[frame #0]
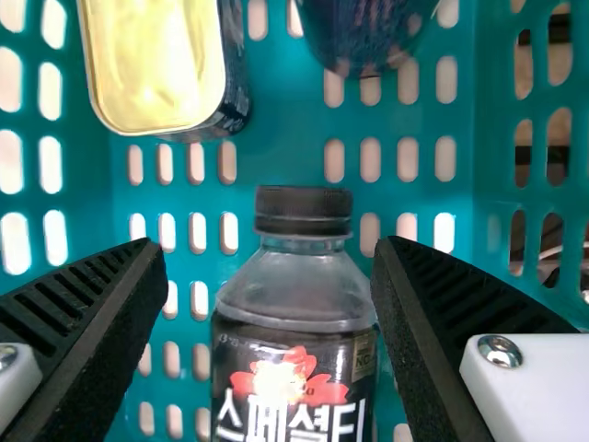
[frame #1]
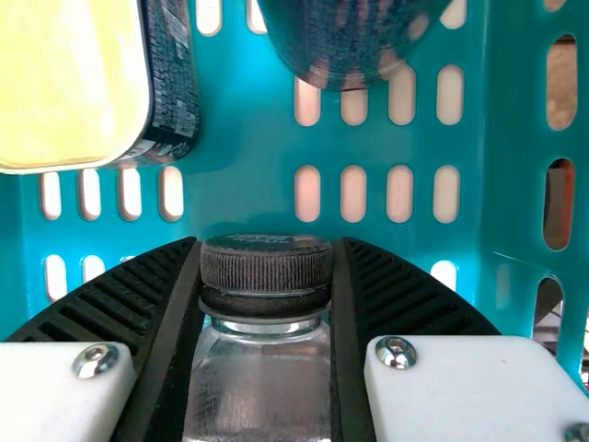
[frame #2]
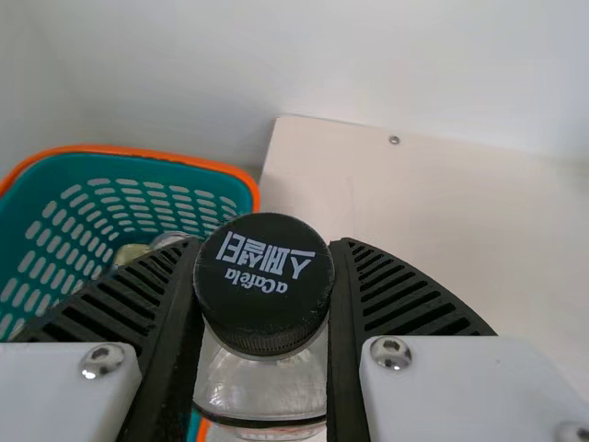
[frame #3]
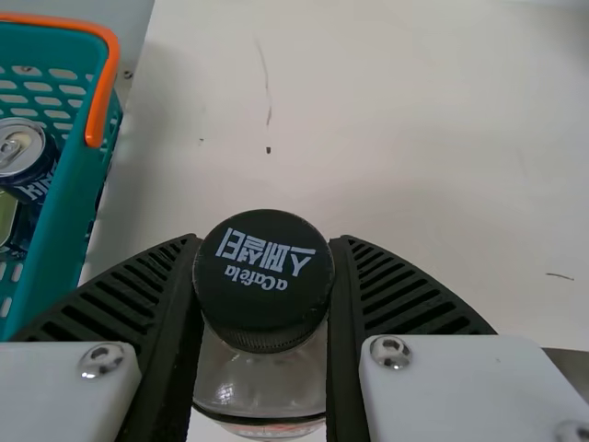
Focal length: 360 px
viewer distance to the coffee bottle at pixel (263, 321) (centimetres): 9.1
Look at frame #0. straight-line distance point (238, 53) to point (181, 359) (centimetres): 16.5
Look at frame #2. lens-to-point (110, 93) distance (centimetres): 53.9
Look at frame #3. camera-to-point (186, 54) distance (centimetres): 34.2
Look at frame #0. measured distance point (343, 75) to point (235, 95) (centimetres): 5.4
